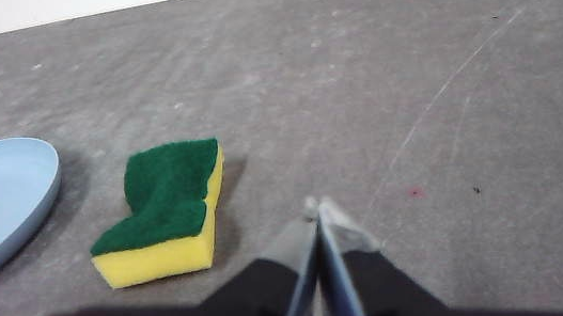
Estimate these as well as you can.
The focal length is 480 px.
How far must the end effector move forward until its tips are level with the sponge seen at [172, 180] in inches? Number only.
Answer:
6.7
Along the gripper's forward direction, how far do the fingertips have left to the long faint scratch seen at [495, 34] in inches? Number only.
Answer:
13.3
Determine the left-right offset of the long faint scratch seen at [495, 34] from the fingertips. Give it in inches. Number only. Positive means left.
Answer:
-6.6
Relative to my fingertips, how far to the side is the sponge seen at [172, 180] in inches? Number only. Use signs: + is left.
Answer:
3.8
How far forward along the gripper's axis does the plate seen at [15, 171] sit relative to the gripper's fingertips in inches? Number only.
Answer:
10.3
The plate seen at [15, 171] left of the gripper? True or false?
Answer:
True
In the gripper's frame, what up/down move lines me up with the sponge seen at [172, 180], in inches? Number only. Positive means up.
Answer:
-3.2
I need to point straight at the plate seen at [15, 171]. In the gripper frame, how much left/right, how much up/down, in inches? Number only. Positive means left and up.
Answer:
10.3, -4.7
